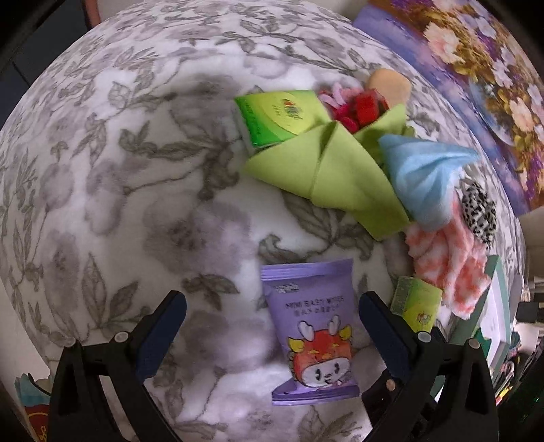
How far is the spot at (266, 276) from me, looking through this camera? -> 12.2 cm.
Estimate how far from the lens the spot at (393, 354) is. -> 6.6 cm.
How much distance separates the camera from the spot at (408, 293)? -> 12.3 cm.
Give the depth of the spot at (413, 260) relative to the camera. -> 14.5 cm.
From this vantage point, how far off is the spot at (131, 100)? -> 13.1 cm.
Now find how far the spot at (393, 354) is from the spot at (266, 276). -> 8.2 cm.
what's the real distance the spot at (223, 64) to the spot at (413, 260) -> 24.8 cm.
I want to know how far the spot at (356, 257) is from the camera. -> 14.2 cm.
